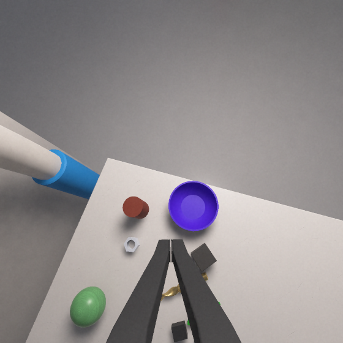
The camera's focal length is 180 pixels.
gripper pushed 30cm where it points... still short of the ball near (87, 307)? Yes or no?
no
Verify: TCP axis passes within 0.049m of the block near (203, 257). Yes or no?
no
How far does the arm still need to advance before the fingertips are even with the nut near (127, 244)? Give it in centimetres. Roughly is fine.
I'd say 20cm.
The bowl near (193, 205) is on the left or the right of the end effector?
Easy: right.
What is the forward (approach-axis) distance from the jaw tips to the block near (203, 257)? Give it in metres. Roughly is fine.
The block near (203, 257): 0.15m.
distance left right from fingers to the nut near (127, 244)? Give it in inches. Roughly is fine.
That's 3in left.
